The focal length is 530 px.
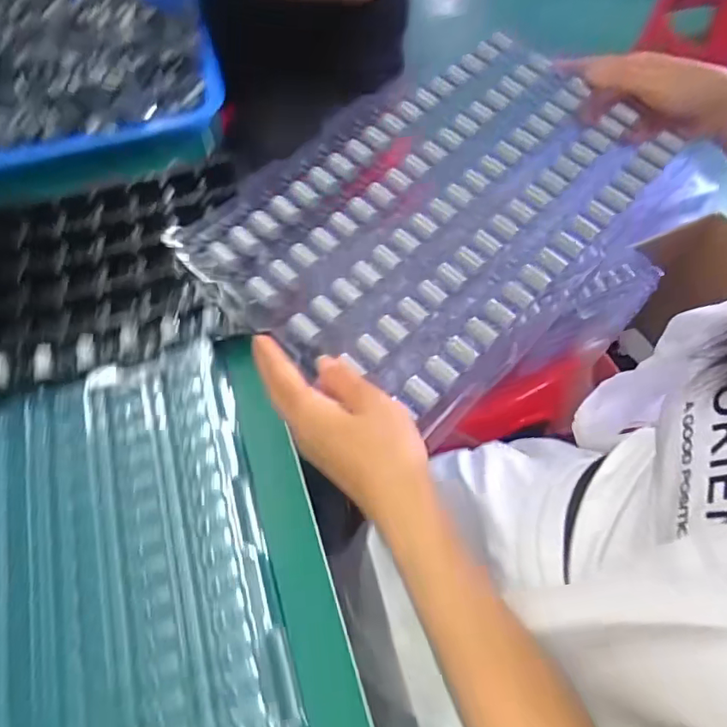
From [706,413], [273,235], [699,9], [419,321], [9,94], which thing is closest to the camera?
[706,413]

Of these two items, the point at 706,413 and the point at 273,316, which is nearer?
the point at 706,413

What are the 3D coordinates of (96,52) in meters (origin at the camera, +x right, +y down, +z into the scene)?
(-0.259, -0.301, 0.517)

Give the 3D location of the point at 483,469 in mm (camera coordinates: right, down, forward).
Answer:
(110, 97, 488)

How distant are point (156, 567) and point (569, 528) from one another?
0.285m

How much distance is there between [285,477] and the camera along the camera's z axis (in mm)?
442

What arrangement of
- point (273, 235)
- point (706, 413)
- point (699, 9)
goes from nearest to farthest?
point (706, 413) → point (273, 235) → point (699, 9)

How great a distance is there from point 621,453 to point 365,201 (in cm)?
27.2

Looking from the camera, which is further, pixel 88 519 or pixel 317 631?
pixel 317 631

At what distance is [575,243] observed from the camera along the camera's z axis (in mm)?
383

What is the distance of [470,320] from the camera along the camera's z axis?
355 millimetres

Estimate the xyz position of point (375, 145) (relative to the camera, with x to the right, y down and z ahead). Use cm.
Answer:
(1.0, -17.2, 42.1)

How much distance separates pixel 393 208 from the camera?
393mm

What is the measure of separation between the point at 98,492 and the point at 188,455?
0.211 feet

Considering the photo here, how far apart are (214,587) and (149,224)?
0.318 meters

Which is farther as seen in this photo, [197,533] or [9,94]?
[9,94]

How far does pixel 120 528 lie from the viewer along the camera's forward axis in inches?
14.19

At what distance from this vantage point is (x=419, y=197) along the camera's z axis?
1.304ft

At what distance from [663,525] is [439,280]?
7.81 inches

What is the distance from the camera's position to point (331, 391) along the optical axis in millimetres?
306

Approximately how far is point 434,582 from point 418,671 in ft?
0.581

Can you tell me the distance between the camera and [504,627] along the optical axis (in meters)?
0.304

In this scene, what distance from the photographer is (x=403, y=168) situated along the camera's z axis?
413 mm
